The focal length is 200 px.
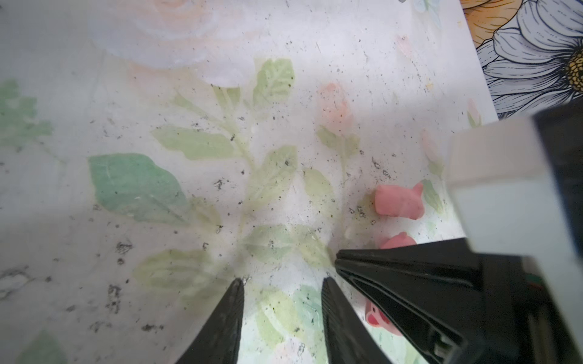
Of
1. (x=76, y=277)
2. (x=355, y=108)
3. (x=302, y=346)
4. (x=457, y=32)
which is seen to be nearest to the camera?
(x=76, y=277)

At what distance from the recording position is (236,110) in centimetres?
14.2

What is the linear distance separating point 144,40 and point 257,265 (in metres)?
0.146

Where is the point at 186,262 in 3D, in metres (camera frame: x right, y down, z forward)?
(-0.054, 0.046, 0.114)

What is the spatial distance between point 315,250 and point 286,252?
0.082 feet

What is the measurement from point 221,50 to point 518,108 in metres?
0.655

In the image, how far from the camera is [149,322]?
0.102 m

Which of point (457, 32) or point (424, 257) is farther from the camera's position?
point (457, 32)

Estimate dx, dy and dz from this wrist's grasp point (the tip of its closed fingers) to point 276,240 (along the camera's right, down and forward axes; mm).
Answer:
(-5, -9, 48)

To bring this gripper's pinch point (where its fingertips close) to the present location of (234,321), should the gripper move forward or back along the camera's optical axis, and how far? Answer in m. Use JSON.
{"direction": "back", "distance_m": 0.017}

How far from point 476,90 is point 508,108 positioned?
173mm

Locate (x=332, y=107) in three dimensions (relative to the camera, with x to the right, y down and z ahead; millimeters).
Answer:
(44, -59, 189)

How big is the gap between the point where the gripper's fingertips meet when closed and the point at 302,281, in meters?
0.058

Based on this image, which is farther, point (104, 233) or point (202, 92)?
point (202, 92)

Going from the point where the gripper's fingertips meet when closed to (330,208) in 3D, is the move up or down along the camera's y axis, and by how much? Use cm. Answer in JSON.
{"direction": "up", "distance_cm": 2.5}

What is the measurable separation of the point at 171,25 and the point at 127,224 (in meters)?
0.116

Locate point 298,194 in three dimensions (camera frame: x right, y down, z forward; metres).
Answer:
(0.011, 0.014, 0.156)

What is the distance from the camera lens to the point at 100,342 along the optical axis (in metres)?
0.093

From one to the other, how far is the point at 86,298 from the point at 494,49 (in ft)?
2.451

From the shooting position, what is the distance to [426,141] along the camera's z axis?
26.2 cm

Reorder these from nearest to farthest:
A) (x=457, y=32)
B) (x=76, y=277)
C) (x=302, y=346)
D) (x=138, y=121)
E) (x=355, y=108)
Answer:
(x=76, y=277) → (x=138, y=121) → (x=302, y=346) → (x=355, y=108) → (x=457, y=32)

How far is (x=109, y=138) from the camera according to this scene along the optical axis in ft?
0.347

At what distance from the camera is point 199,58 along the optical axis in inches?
5.34

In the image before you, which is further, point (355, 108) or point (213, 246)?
point (355, 108)

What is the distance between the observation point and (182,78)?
12.9 cm

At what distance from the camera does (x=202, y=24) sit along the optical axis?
0.141 metres

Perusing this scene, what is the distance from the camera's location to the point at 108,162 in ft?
0.342
